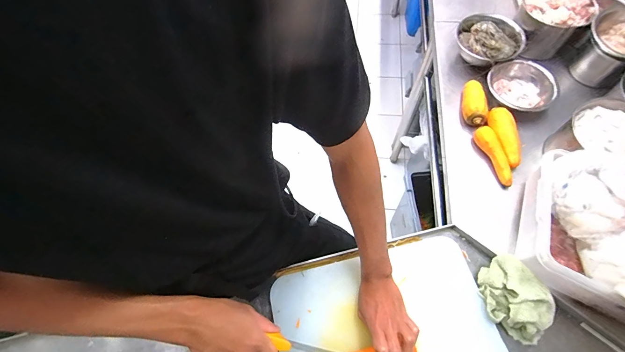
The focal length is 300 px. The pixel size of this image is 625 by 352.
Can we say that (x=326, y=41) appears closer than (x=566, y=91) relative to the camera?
Yes

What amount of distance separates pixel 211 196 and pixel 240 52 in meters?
0.164

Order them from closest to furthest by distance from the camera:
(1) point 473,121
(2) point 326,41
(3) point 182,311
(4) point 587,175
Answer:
(2) point 326,41 → (3) point 182,311 → (4) point 587,175 → (1) point 473,121

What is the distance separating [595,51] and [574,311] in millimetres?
630

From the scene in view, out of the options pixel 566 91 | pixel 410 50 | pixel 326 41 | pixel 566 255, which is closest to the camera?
pixel 326 41

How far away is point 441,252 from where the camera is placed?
0.621 m

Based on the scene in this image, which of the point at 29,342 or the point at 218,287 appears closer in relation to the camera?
the point at 218,287

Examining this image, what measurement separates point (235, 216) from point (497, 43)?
0.838m

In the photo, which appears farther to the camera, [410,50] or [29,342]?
[410,50]

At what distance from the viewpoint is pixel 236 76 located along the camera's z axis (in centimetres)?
23.2

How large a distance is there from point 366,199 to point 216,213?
214 millimetres

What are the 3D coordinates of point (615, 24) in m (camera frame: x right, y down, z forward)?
(0.775, -0.388, 0.755)

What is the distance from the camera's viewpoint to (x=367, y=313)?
0.506 m

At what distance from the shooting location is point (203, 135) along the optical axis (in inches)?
10.14

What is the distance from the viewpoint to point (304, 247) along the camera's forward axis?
595mm

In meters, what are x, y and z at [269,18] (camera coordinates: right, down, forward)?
(-0.030, -0.111, 0.208)

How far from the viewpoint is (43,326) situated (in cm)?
32.7

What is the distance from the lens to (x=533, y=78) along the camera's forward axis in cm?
77.1

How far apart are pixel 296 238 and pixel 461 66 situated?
27.22 inches

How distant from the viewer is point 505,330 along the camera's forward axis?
55.1cm

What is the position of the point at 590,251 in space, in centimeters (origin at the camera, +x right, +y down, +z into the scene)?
(47.7, 12.9, 50.7)

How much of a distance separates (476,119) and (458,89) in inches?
5.20

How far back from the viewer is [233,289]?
482 mm
